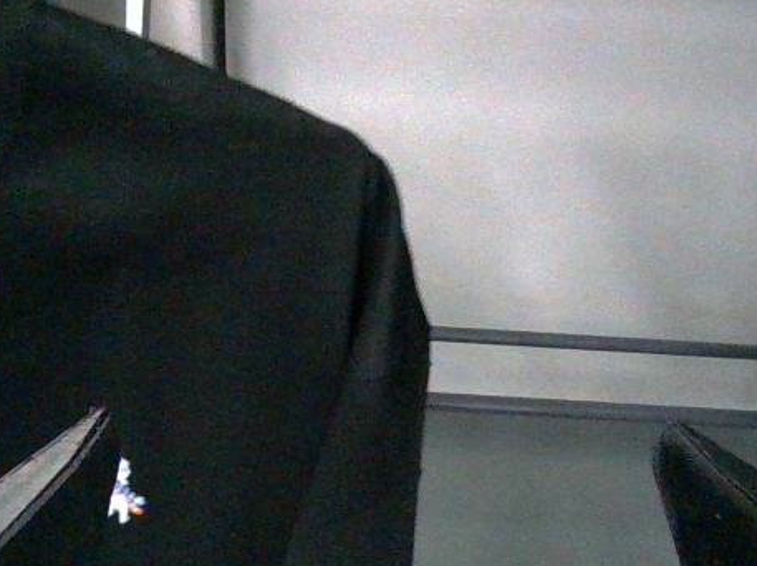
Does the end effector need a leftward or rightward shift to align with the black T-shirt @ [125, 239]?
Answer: Left.
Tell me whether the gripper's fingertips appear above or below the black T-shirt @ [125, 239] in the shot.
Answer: Below.
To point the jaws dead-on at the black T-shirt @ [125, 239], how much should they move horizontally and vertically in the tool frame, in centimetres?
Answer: 8.0 cm to the left, 2.8 cm down.
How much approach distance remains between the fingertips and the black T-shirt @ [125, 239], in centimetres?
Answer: 13.9 cm.
